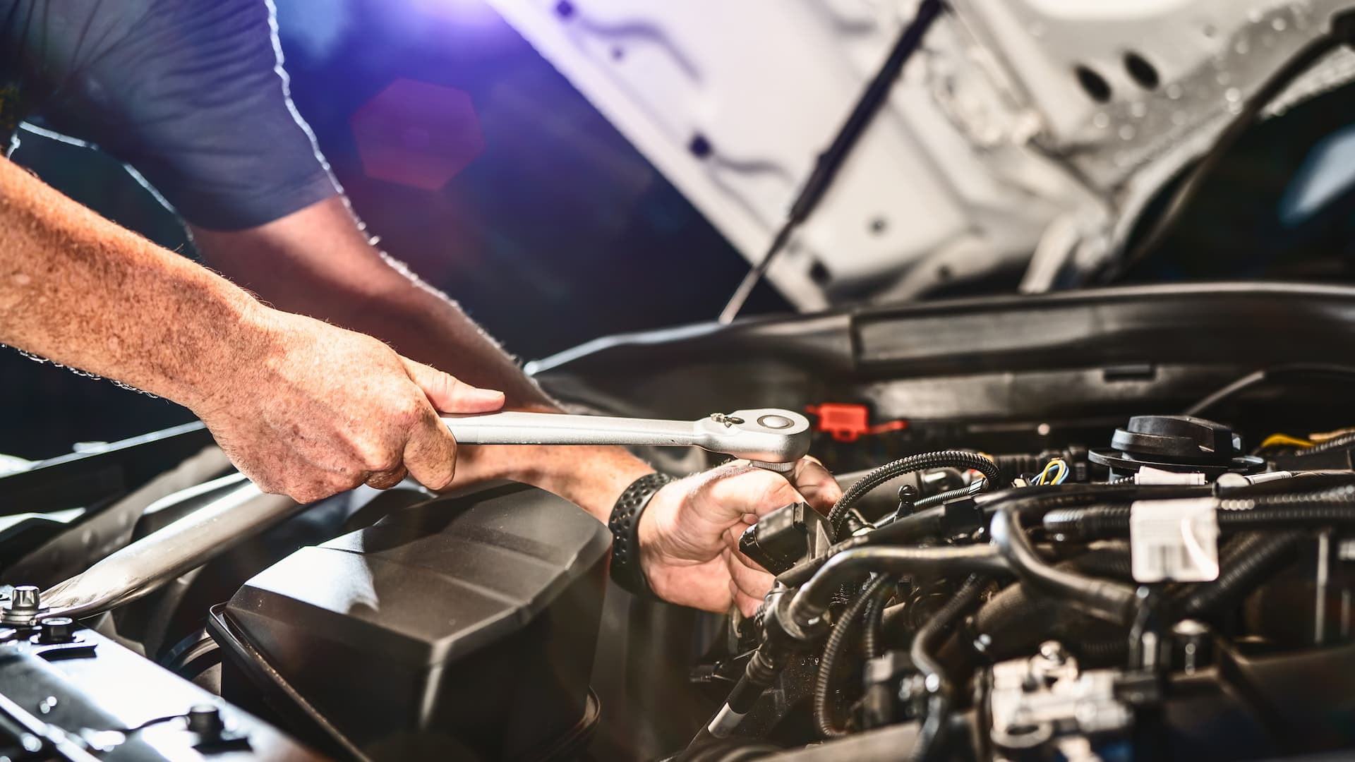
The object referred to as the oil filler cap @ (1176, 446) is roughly 82 millimeters long.
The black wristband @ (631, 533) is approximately 20 millimeters in width.
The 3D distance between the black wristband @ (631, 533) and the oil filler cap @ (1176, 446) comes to 335 millimeters.
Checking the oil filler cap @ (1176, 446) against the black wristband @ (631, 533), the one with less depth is the oil filler cap.
